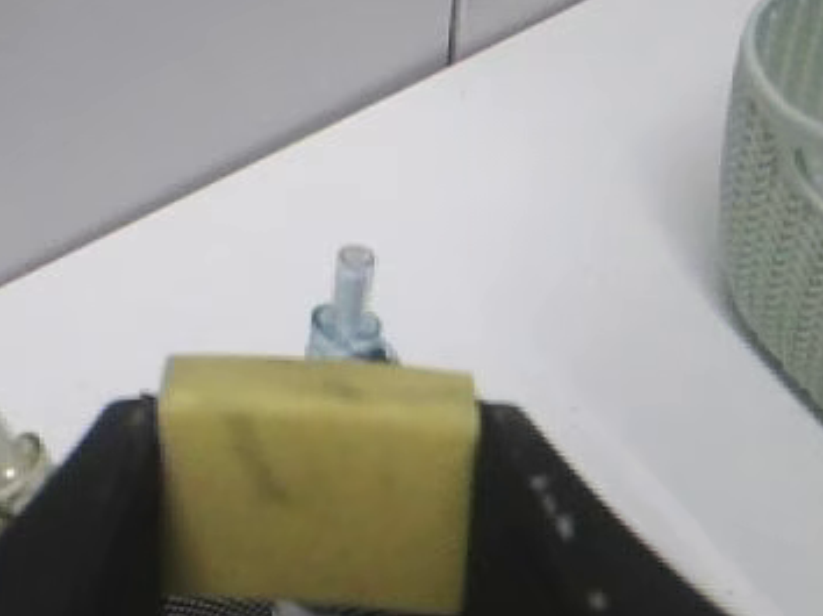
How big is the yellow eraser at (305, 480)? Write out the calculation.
Actual span ≈ 2.9 cm
Edges: (166, 470), (469, 493)
Span in pixels = √((469 - 166)² + (493 - 470)²) = 304 px
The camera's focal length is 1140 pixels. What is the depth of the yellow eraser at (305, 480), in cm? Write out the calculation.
Depth = focal length × actual span / span in pixels = 1140 × 2.9 / 304 = 10.9 cm
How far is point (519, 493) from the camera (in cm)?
9.7
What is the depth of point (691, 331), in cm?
30.8
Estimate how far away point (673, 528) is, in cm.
27.2
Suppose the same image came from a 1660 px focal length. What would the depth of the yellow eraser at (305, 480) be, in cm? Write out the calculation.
Depth = focal length × actual span / span in pixels = 1660 × 2.9 / 304 = 15.8 cm
